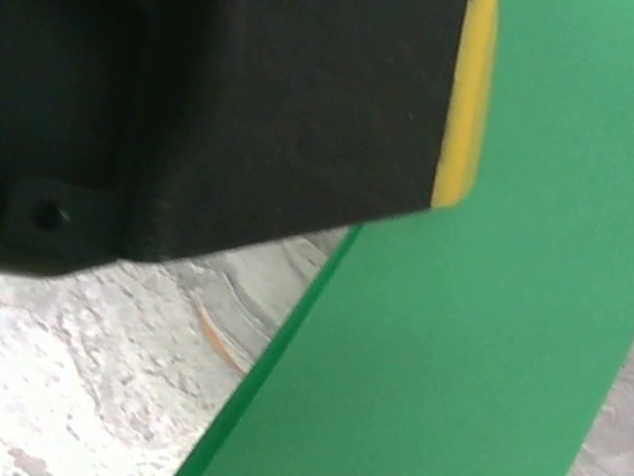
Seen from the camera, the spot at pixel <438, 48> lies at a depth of 78 mm.
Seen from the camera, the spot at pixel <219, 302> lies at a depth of 167 mm.
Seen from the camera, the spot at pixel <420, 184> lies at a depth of 78 mm.
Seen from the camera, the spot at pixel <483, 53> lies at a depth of 83 mm.
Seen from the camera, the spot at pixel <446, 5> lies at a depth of 78 mm.
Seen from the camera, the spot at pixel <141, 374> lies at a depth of 164 mm.
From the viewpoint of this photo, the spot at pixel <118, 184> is 63 mm away.
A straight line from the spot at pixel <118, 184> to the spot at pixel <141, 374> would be 112 mm long.
